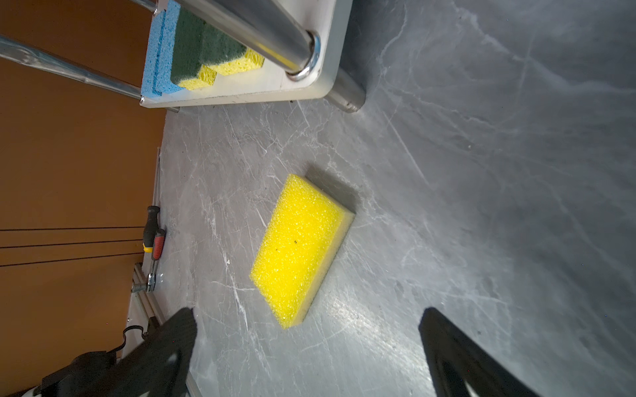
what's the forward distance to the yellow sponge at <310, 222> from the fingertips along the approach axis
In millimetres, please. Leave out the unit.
93

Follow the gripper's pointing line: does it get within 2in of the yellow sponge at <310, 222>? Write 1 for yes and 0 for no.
1

